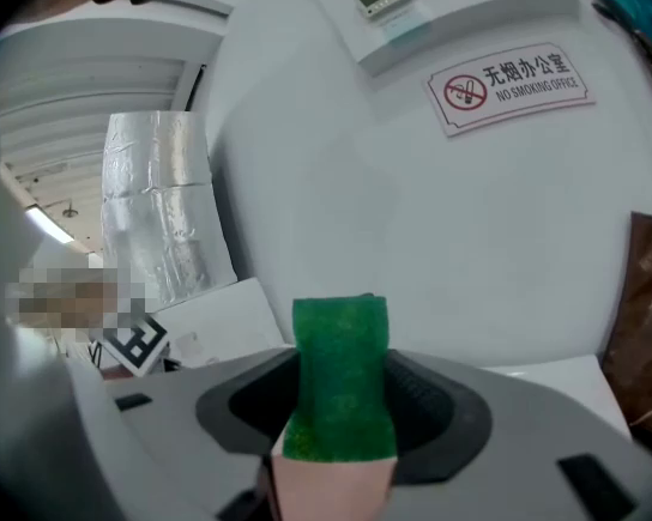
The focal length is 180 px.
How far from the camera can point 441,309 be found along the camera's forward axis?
265mm

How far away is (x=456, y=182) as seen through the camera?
0.215 metres

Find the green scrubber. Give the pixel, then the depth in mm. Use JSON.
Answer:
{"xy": [337, 375], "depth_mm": 97}

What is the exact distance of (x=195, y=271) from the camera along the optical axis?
484 millimetres

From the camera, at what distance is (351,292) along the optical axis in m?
0.380

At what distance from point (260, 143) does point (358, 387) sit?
61.3 centimetres

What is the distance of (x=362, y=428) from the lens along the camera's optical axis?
0.086 m

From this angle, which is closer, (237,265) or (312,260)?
(312,260)

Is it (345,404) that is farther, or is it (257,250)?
(257,250)

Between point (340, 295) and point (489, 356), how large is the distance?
0.314 m

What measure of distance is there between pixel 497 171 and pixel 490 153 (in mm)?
28

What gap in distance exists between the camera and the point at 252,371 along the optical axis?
74mm

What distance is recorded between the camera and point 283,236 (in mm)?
487

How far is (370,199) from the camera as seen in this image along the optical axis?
310 millimetres

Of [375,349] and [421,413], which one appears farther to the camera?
[375,349]

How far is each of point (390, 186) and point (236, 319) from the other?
1.677 ft

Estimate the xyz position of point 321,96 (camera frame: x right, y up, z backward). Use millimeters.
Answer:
(-16, 359, -317)

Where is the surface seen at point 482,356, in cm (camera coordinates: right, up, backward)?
(26.3, -16.5, -22.2)
